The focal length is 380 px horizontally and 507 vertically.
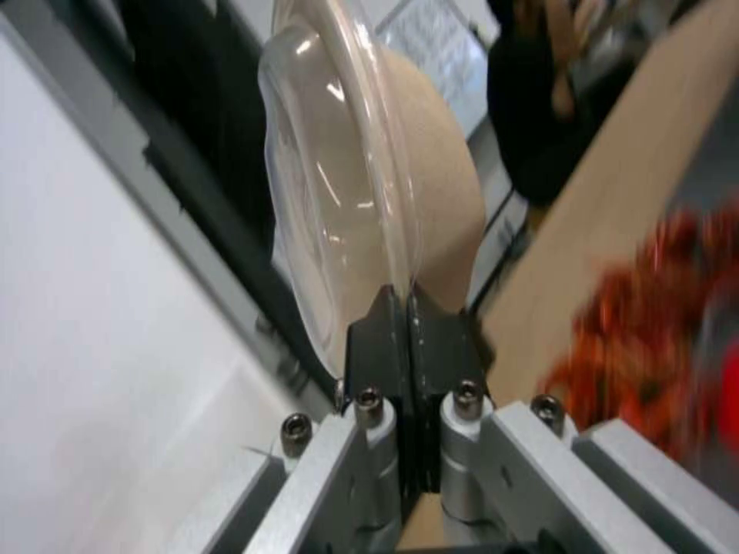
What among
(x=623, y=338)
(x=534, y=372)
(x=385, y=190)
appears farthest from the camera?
(x=534, y=372)

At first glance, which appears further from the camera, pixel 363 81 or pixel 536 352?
pixel 536 352

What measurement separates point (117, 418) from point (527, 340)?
1.626ft

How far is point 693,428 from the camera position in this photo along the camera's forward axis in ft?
0.483

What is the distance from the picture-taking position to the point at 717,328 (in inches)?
6.22

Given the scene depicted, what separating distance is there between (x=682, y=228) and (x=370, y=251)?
0.549ft

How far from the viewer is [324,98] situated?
0.152m

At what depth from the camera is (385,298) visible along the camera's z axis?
0.436 ft

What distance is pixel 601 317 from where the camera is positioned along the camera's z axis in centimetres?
21.5

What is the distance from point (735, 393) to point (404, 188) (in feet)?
0.455

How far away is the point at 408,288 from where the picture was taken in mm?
135

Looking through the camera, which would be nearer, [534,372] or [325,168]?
[325,168]

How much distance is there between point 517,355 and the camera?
268 mm

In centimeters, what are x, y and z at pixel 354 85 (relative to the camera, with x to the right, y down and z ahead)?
(-0.5, -5.4, 13.8)

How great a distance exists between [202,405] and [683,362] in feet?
1.674

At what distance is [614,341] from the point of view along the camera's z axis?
19.9cm

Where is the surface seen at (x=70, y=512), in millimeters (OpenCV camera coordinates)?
(-361, 210, 449)

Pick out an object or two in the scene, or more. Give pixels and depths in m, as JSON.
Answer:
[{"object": "beige bowl", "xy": [431, 176], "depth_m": 0.153}]
